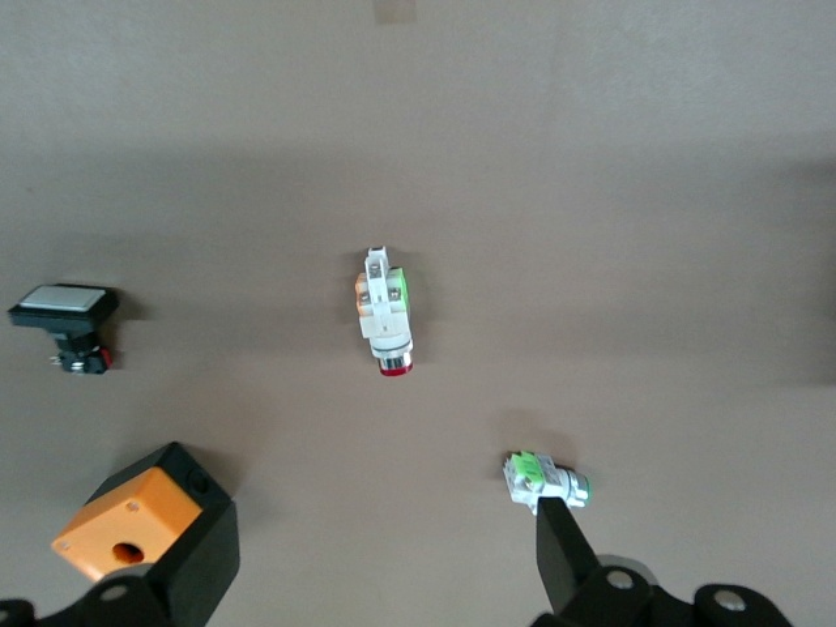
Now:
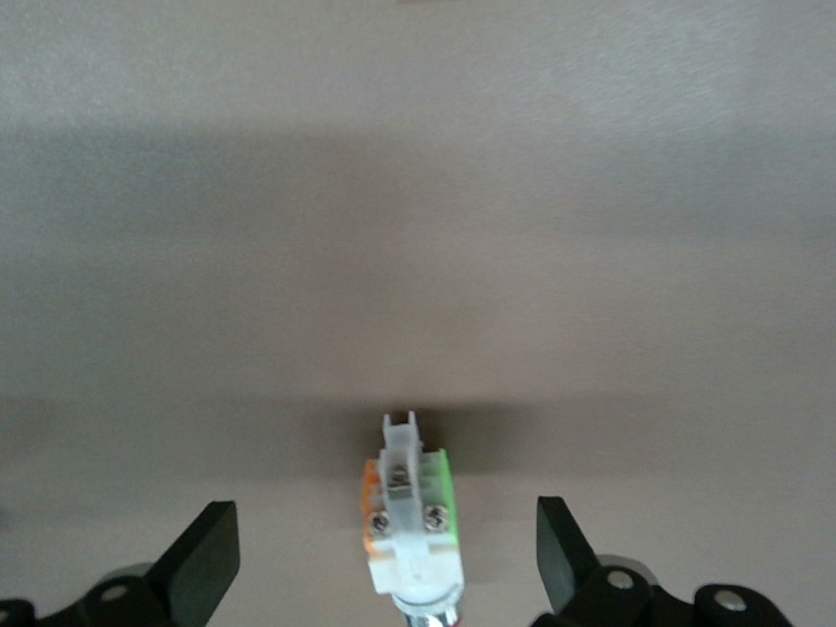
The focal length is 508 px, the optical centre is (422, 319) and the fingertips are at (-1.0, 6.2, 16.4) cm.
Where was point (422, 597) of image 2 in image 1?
[387, 345]
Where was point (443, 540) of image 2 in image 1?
[398, 305]
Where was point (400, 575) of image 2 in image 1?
[375, 325]
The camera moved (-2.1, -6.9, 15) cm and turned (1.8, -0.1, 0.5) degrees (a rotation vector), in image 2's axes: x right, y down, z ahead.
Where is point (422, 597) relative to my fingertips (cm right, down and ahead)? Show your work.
Same point in image 1: (387, 345)
Lens distortion: small
With the camera's turn undone = (387, 345) rotated by (-1.8, 0.1, -0.5) degrees = (388, 361)
Parallax in y = 361 - 597 = -236 px
Pixels from centre = 361 - 319 = 42 px
Depth = (focal length * move down - pixels from centre * move ahead) / parallax = (508 * (-6.9) - 42 * 15) / (-236) = (-3505.2 - 630) / (-236) = -4135.2 / (-236) = 17.5 cm
Right of the camera = (x - centre x) * depth / focal length = (422 - 422) * 17.5 / 508 = 0.0 cm
Down from the camera = (y - centre y) * depth / focal length = (597 - 319) * 17.5 / 508 = 9.6 cm
Offset = (right, down, depth) - fingertips = (0.0, 9.6, 17.5) - (-1.0, 6.2, 16.4) = (1.0, 3.4, 1.1) cm
Is that point where the fingertips would close? no
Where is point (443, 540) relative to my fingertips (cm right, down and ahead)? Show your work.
Same point in image 1: (398, 305)
Lens distortion: small
With the camera's turn undone = (398, 305) rotated by (-1.8, 0.1, -0.5) degrees = (399, 321)
Parallax in y = 321 - 540 = -219 px
Pixels from centre = 321 - 319 = 2 px
Depth = (focal length * move down - pixels from centre * move ahead) / parallax = (508 * (-6.9) - 2 * 15) / (-219) = (-3505.2 - 30) / (-219) = -3535.2 / (-219) = 16.1 cm
Right of the camera = (x - centre x) * depth / focal length = (443 - 422) * 16.1 / 508 = 0.7 cm
Down from the camera = (y - centre y) * depth / focal length = (540 - 319) * 16.1 / 508 = 7.0 cm
Offset = (right, down, depth) - fingertips = (0.7, 7.0, 16.1) - (-1.0, 6.2, 16.4) = (1.7, 0.8, -0.3) cm
Is that point where the fingertips would close? yes
